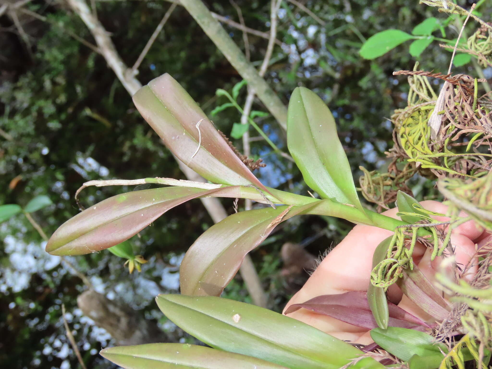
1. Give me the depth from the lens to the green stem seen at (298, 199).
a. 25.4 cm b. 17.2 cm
a
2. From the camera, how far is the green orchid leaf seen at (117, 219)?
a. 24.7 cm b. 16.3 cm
a
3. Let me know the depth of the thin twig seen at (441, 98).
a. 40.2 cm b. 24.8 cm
b
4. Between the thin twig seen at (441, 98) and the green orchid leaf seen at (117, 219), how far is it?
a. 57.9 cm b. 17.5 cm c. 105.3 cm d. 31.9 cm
b
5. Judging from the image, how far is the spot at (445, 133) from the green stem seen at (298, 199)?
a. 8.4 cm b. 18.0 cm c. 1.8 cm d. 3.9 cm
a
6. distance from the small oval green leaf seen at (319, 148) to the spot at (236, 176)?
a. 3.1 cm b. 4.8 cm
b
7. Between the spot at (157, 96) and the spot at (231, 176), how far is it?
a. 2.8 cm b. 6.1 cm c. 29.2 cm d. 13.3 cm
b
